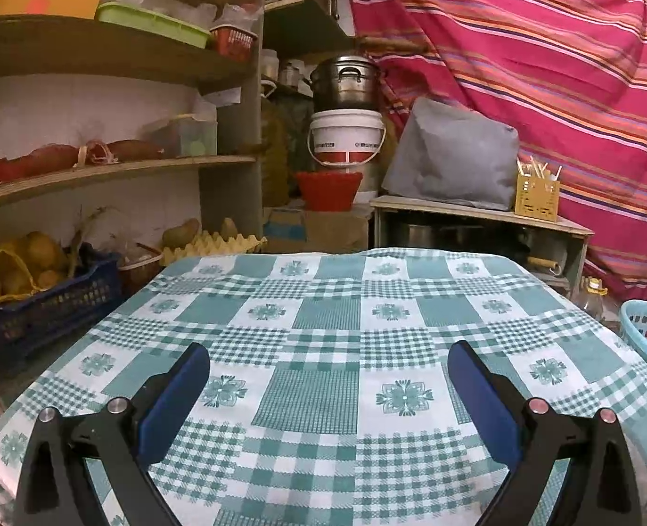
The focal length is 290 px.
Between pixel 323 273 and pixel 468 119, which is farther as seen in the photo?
pixel 468 119

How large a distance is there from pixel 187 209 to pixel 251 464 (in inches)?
37.18

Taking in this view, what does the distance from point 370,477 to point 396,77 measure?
1.396 metres

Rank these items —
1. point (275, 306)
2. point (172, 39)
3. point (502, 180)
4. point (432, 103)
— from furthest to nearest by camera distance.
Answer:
point (432, 103), point (502, 180), point (172, 39), point (275, 306)

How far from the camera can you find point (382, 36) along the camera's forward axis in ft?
3.433

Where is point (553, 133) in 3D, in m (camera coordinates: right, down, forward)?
(0.961, -0.544, 0.843)

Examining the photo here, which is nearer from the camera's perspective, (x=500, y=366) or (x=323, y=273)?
(x=500, y=366)

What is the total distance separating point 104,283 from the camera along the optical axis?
0.448m

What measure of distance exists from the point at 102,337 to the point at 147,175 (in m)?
0.642

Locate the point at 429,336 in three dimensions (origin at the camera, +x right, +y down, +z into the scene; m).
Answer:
(0.118, 0.082, 0.305)

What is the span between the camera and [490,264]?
51.0cm

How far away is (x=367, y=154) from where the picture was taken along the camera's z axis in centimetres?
104.9

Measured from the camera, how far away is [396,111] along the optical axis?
1.157 meters

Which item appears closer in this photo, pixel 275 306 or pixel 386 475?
pixel 386 475

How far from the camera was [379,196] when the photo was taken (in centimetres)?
113.3

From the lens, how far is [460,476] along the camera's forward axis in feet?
0.453

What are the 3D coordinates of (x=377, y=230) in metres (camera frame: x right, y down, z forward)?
(0.174, -0.107, 0.933)

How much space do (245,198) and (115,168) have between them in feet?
1.655

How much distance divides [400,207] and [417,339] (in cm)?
62.8

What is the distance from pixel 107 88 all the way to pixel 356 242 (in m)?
0.855

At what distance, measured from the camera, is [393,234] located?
3.385 feet

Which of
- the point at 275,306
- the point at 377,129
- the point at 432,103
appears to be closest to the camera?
the point at 275,306

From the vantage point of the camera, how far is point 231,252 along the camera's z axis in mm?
792
